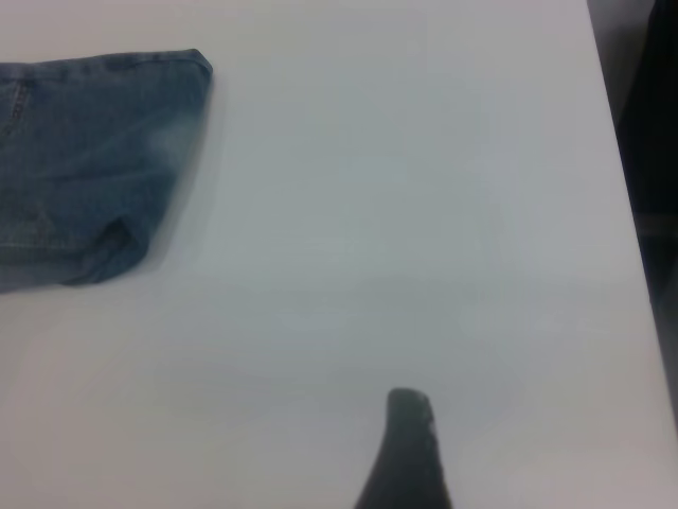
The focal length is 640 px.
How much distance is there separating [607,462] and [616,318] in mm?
97

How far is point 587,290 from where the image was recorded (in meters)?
0.44

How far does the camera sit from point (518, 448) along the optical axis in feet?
1.26

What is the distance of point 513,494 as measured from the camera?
37.1 centimetres

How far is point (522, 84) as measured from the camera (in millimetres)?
550

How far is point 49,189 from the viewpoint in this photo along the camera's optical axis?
1.696ft

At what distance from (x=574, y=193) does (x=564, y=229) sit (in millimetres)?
35

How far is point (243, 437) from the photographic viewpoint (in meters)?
0.40

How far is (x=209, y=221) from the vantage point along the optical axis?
19.36 inches

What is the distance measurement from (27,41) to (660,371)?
1.981 feet

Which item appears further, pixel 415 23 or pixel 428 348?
pixel 415 23

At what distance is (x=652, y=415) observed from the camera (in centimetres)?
39.0

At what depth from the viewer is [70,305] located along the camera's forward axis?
0.46 m

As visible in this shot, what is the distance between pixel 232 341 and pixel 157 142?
0.19m

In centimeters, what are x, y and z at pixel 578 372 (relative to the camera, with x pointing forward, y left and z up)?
(40.8, -15.4, -7.0)

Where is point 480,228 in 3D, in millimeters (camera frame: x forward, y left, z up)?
(473, -107, 23)

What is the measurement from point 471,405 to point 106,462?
22.7 cm

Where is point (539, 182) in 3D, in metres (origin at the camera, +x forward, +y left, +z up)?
(0.492, -0.156, 0.059)

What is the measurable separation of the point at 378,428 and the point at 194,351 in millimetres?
134
